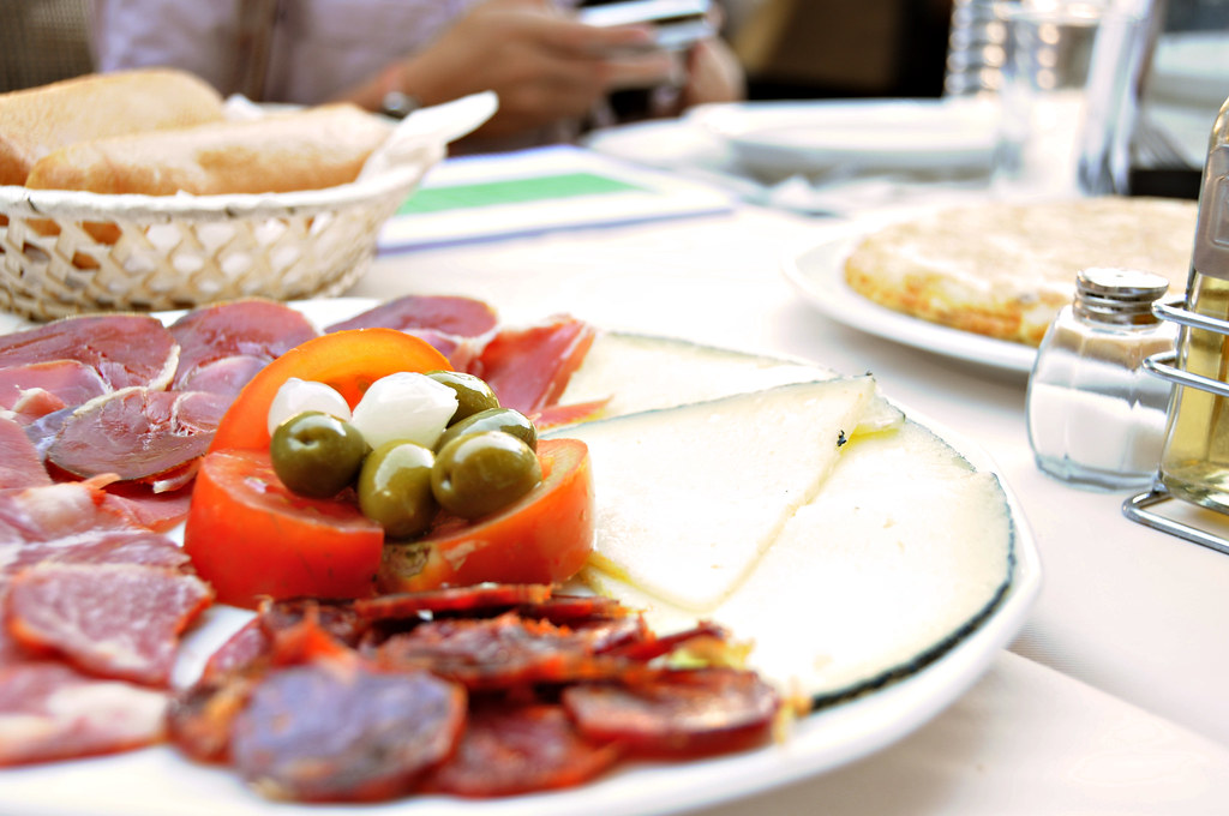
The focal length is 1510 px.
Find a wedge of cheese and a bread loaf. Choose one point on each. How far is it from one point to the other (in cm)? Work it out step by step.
Wedge of cheese: pixel (852, 569), depth: about 38.6 cm
Bread loaf: pixel (222, 156), depth: about 58.4 cm
Gap in the image plane: about 25.4 cm
Depth gap = 58.4 - 38.6 = 19.8 cm
Total distance = sqrt(gap in the image plane^2 + depth gap^2) = sqrt(25.4^2 + 19.8^2) = 32.2 cm
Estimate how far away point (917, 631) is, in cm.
36.0
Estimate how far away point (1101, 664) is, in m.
0.399
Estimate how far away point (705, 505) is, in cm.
41.6
